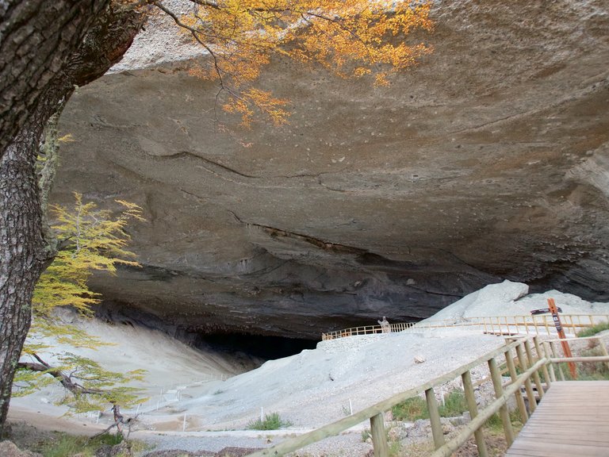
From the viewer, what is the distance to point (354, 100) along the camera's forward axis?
29.4 feet

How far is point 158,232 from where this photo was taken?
15583 millimetres

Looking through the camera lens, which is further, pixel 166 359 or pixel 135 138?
pixel 166 359

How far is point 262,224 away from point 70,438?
29.7ft

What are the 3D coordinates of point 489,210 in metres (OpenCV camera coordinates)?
(5.69, -0.55, 13.30)

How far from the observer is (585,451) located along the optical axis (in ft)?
10.5

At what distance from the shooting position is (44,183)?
5129mm

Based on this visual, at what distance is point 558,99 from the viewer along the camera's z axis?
8884 mm

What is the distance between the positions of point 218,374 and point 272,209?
45.8 ft

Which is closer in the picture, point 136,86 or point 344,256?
point 136,86

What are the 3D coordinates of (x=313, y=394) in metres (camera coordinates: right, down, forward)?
(0.24, 4.61, 11.81)

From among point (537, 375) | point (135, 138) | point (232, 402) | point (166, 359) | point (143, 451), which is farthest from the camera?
point (166, 359)

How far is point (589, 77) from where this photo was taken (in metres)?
8.30

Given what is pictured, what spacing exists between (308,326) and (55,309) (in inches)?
534

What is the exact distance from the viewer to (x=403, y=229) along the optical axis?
1502cm

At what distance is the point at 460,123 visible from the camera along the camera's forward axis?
375 inches

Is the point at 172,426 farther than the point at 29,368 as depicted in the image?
Yes

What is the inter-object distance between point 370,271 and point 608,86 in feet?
41.6

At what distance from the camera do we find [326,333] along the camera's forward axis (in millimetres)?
25901

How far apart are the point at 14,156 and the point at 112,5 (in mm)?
1899

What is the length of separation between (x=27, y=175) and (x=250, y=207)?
372 inches

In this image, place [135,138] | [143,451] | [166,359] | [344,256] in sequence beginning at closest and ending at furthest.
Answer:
1. [143,451]
2. [135,138]
3. [344,256]
4. [166,359]

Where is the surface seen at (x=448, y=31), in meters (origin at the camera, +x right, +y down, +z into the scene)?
(2.50, -3.43, 7.48)
